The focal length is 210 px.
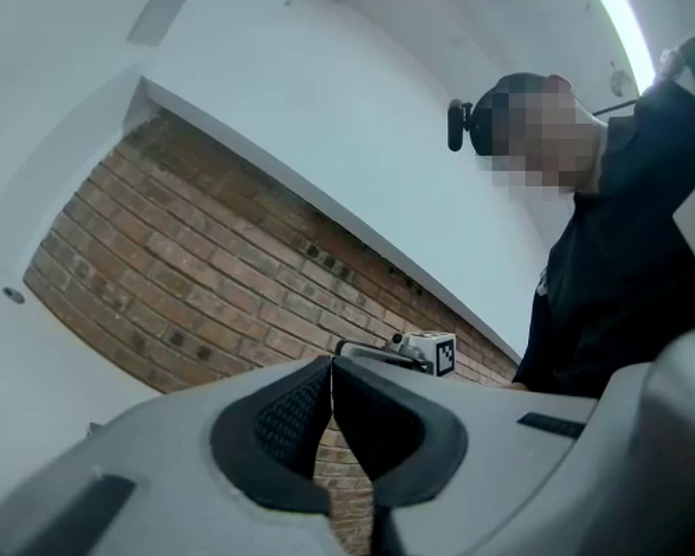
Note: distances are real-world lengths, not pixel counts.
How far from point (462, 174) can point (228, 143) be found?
3.793ft

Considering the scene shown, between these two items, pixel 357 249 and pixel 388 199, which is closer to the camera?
pixel 388 199

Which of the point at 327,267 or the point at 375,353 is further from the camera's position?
the point at 327,267

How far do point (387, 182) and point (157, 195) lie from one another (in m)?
0.712

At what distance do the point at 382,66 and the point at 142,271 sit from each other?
1.436 metres

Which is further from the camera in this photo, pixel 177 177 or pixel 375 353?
pixel 177 177

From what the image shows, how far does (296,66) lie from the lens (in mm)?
520

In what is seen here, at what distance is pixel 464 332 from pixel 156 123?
1623 mm

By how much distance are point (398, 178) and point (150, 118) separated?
0.882 metres

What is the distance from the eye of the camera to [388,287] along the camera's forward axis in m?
0.811

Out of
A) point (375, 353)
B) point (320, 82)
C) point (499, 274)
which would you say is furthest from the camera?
point (499, 274)

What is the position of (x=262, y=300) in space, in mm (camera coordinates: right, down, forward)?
(-236, 67, 557)

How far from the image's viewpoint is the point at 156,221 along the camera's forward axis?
0.413 meters

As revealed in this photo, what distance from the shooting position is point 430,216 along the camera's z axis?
0.778 meters

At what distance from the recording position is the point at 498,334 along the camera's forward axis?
1.041 meters

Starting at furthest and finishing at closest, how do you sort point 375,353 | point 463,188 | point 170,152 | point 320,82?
point 463,188 > point 320,82 > point 170,152 > point 375,353

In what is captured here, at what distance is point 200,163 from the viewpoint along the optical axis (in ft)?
1.579

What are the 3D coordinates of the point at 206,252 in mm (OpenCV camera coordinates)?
(-375, -62, 485)

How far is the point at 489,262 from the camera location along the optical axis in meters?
1.051

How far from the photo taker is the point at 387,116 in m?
0.735

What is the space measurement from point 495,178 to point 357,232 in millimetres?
1514

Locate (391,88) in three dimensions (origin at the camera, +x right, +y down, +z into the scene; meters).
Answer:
(0.244, -0.943, 0.806)

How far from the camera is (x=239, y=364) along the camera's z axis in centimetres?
50.4
